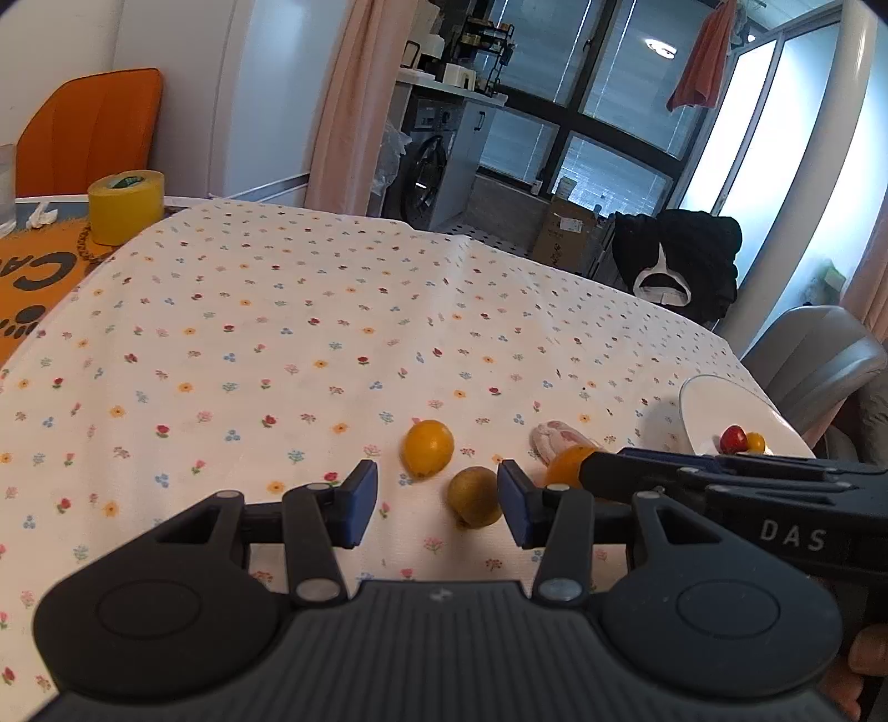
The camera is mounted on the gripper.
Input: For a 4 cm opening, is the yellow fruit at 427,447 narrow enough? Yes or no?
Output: yes
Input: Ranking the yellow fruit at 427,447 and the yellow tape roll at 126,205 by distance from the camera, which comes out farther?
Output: yellow tape roll
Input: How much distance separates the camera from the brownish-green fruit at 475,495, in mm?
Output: 174
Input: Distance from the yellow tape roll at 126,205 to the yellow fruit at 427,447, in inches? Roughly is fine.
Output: 13
